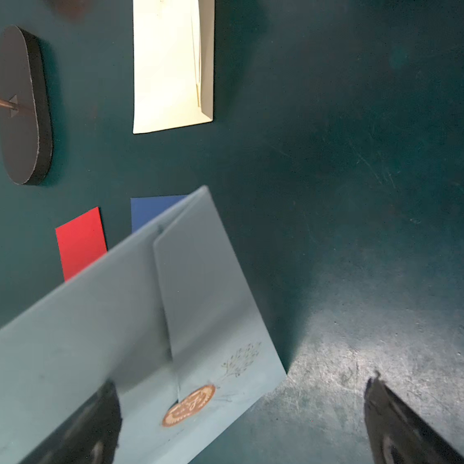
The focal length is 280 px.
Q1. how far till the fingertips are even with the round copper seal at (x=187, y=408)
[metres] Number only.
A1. 0.036

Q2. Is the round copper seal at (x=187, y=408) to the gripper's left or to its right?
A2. left

